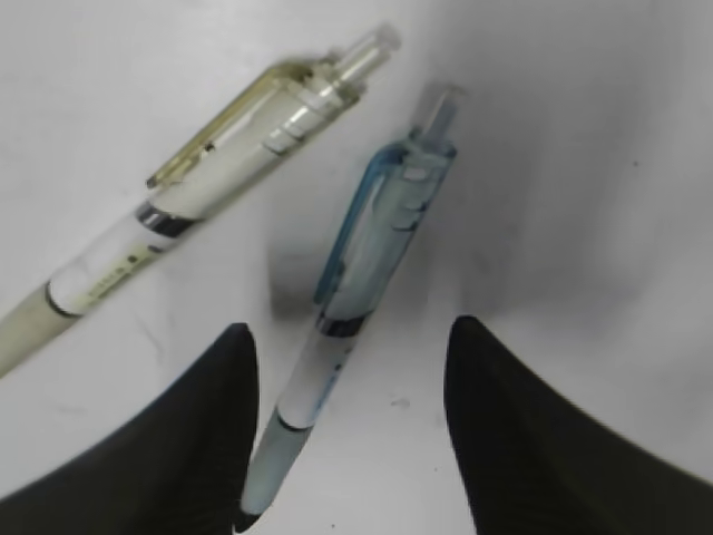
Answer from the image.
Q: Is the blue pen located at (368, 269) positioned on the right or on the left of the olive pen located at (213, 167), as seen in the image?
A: right
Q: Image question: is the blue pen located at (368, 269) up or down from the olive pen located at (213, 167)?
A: down
